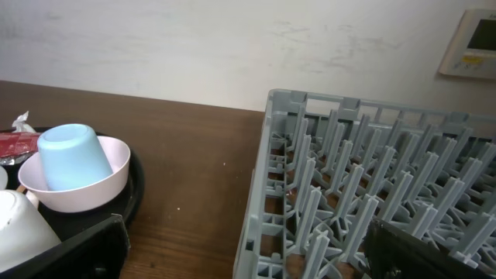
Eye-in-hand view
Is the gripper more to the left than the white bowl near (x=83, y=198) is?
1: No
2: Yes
1
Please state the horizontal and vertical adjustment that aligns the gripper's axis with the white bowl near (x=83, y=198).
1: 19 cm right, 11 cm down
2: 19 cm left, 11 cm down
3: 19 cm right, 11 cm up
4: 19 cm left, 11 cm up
2
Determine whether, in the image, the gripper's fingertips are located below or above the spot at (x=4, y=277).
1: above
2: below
1
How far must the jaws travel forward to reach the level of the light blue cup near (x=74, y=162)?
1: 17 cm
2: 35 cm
1
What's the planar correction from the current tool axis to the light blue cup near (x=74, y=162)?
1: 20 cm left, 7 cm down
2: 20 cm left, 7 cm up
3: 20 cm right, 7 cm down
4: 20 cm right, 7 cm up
1
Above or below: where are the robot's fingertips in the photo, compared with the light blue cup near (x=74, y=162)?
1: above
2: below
2
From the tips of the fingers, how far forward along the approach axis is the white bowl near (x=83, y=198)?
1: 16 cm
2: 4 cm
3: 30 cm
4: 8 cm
1
